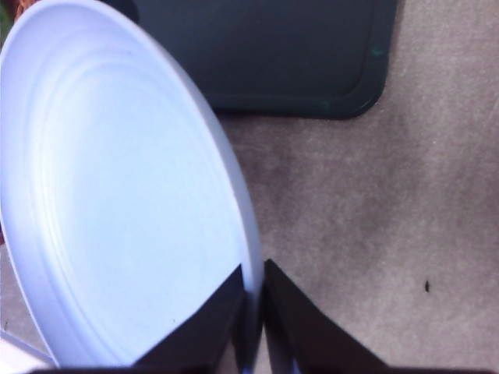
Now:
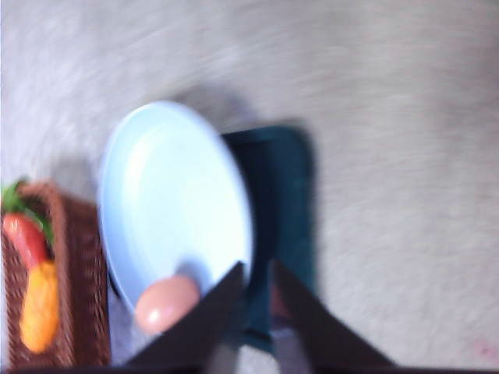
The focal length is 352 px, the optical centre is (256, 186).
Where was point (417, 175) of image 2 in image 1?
out of view
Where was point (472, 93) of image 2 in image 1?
out of view
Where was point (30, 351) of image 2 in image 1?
out of view
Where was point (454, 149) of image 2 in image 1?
out of view
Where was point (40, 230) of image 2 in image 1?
out of view
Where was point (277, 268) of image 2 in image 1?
on the gripper
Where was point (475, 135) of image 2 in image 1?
out of view
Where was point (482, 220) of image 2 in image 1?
out of view
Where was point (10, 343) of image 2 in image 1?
out of view
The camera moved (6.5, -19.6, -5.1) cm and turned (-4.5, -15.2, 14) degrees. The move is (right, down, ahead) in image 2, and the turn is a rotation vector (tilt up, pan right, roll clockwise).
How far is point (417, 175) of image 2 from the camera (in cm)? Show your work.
In image 1: out of view, so can't triangulate
Depth ≈ 18.6 cm
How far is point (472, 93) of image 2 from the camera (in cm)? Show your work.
In image 1: out of view, so can't triangulate
Depth ≈ 16.7 cm
